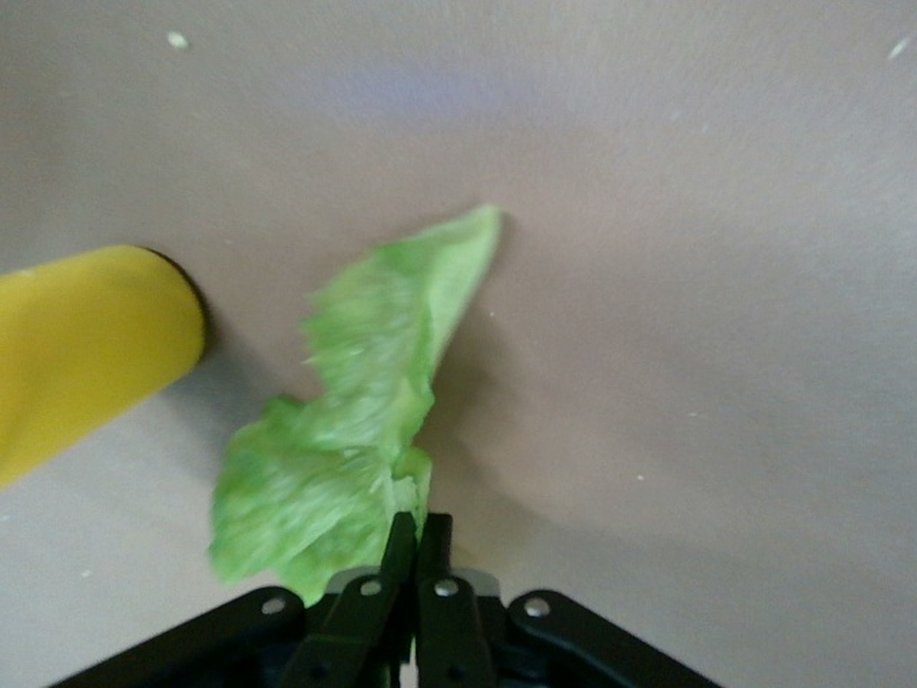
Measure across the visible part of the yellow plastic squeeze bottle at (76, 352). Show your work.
Actual span ~ 4.4 cm
Opposite edges: (24, 269), (114, 414)
Apparent span = sqrt((114 - 24)**2 + (414 - 269)**2) = 171 px
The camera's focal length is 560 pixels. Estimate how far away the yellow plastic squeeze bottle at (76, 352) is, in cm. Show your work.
Distance = focal length * actual span / apparent span = 560 * 4.4 / 171 = 14.4 cm
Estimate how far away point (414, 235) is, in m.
0.15
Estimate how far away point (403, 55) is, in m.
0.13
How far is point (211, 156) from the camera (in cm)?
15.8
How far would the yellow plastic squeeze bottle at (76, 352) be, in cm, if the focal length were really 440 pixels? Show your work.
Distance = focal length * actual span / apparent span = 440 * 4.4 / 171 = 11.3 cm
